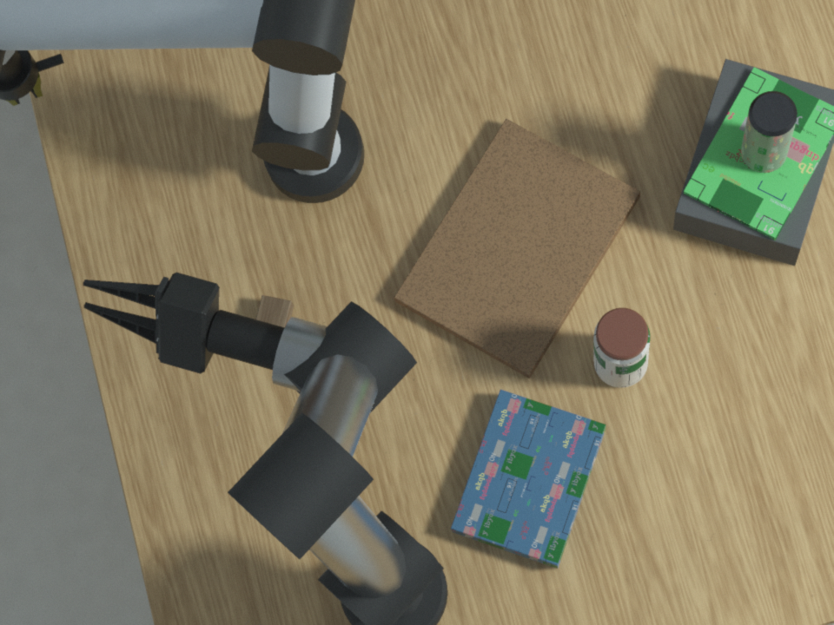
The range from the camera to the book at 750,187 is 2.41 metres.
The range from the camera to the box at 517,247 is 2.48 metres.
The range from the camera to the point at 159,143 is 2.57 metres.
The range from the camera to the jar at 621,347 is 2.31 metres.
The range from the camera to the can at 768,131 is 2.29 metres.
The range from the camera to the point at 698,588 is 2.38 metres.
Comparing the point at 23,471 and the point at 539,562, the more distant object is the point at 23,471.
